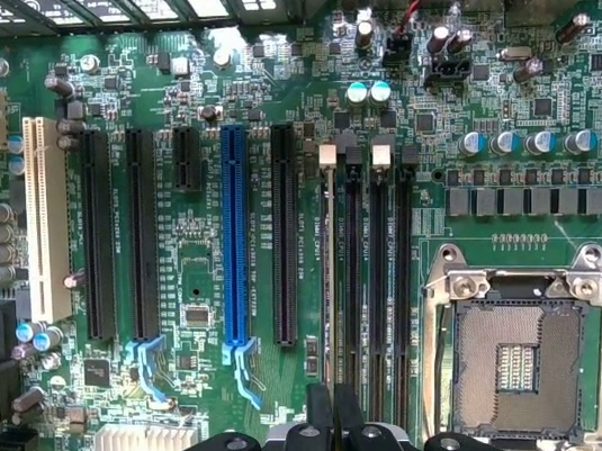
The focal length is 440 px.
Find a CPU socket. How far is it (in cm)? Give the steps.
Position in the image: (518, 367)
Endpoints: (518, 438), (520, 300)
Span in pixels = √((520 - 518)² + (438 - 300)²) = 138 px
Actual span ≈ 5.8 cm
Depth = focal length · actual span / span in pixels = 440 · 5.8 / 138 = 18.5 cm
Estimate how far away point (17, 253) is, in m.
0.198
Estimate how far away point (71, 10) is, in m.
0.170
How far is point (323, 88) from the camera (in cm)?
18.3
